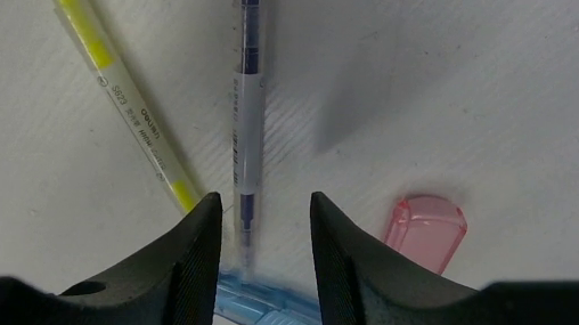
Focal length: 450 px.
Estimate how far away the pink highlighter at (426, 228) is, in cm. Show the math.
Actual span ~ 2.8 cm
Edges: (393, 209), (457, 246)
Span in pixels = sqrt((457 - 393)**2 + (246 - 209)**2) = 74 px
Depth = focal length * actual span / span in pixels = 450 * 2.8 / 74 = 17.0 cm
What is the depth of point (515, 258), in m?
0.186
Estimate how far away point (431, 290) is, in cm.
7.4
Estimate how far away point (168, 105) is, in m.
0.155
